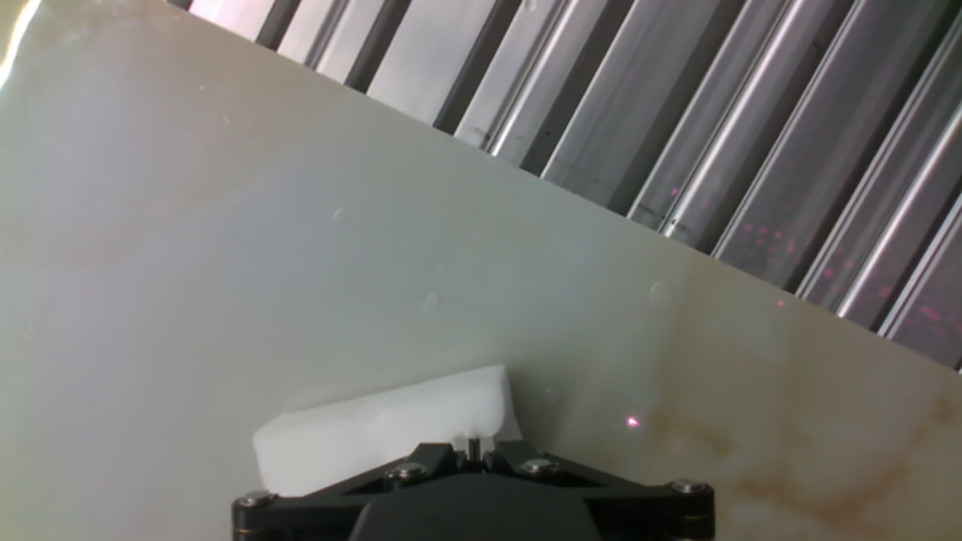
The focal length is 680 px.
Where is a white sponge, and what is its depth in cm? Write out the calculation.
Location: (322, 444)
Edges: (259, 462), (511, 404)
Size in pixels = sqrt((511 - 259)^2 + (462 - 404)^2) = 259 px
Real size: about 10.1 cm
Distance = focal length * real size / size in pixels = 680 * 10.1 / 259 = 26.5 cm
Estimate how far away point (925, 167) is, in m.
0.277
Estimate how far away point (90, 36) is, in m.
0.278
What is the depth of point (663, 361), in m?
0.285
